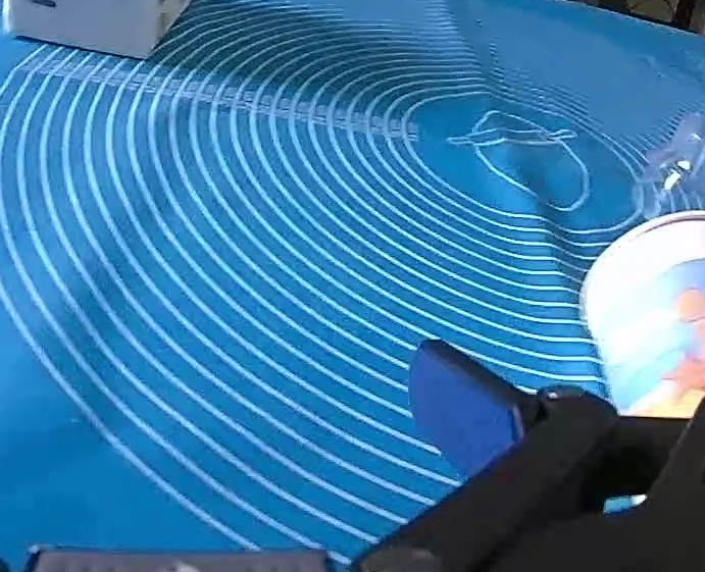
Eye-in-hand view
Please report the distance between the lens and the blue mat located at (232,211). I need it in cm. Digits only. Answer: 29
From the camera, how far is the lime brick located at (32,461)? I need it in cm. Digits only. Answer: Not found.
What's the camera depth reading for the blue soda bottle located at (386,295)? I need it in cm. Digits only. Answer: Not in the image.
